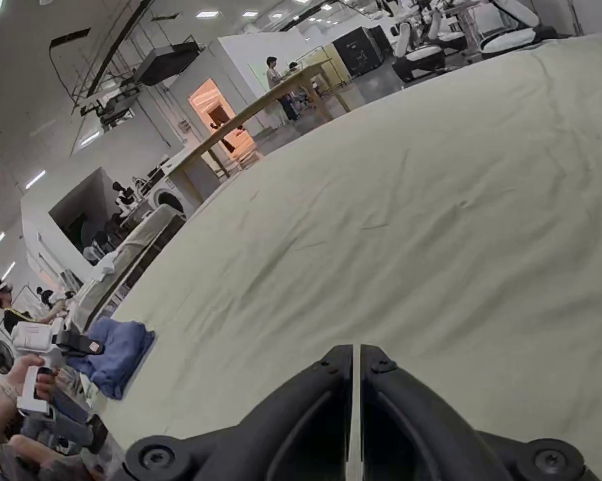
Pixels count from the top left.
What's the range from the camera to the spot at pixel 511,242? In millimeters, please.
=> About 175 millimetres from the camera.
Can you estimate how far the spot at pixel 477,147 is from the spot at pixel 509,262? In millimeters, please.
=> 213 millimetres or so.
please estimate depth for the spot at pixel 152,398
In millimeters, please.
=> It's about 325 millimetres away.
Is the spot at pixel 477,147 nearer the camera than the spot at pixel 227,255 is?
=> Yes.
